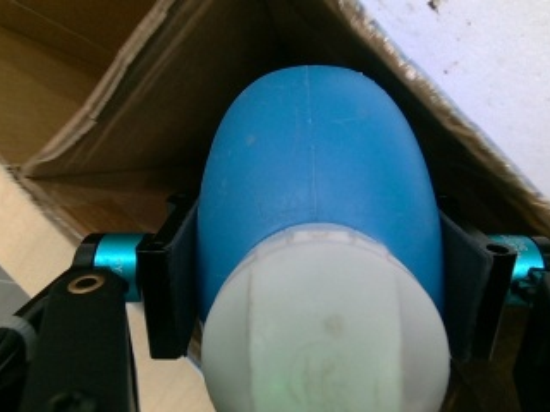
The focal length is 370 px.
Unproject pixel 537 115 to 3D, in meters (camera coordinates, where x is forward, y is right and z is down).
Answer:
(0.232, 0.164, -0.057)

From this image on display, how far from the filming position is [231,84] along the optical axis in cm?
17.0

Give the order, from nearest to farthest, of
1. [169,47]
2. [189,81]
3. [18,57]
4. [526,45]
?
[169,47]
[189,81]
[18,57]
[526,45]

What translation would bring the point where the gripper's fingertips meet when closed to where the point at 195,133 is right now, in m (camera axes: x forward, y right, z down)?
(0.070, -0.049, -0.043)

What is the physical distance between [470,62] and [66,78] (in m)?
0.24

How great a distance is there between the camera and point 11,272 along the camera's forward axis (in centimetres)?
33.1

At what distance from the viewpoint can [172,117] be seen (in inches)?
5.95

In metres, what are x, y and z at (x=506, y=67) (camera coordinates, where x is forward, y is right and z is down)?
(0.232, 0.145, -0.087)

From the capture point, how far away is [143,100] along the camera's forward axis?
124 mm

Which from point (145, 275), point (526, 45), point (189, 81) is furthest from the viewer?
point (526, 45)

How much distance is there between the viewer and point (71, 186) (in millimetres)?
121

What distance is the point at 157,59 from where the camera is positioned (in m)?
0.11

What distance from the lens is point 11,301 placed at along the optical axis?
3.833 ft

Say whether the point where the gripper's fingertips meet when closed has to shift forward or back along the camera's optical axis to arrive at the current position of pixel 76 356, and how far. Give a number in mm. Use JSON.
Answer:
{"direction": "back", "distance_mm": 59}

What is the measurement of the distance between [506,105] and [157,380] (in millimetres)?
329

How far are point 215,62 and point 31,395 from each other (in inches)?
4.87

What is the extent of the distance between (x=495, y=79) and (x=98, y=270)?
0.25 metres

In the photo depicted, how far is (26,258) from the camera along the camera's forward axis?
32.6cm

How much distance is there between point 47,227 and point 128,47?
27.3 cm

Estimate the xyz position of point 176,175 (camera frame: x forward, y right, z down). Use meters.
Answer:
(0.197, -0.052, -0.016)

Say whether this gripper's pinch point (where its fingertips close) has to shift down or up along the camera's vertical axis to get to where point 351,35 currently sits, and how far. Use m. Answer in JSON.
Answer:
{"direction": "up", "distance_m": 0.052}

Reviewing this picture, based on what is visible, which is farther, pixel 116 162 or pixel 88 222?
pixel 116 162

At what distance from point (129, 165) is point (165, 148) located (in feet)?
0.07

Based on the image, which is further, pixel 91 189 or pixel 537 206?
pixel 91 189

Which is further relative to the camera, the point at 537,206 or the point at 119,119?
the point at 119,119

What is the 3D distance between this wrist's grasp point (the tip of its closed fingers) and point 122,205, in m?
0.07

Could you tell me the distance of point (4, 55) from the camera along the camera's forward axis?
15.6 cm
